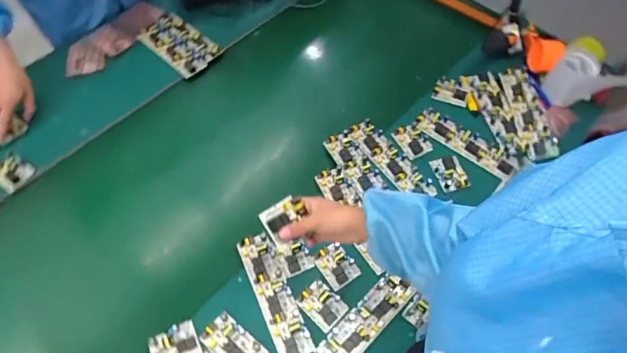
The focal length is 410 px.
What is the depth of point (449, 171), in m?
0.883
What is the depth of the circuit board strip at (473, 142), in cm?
92.5
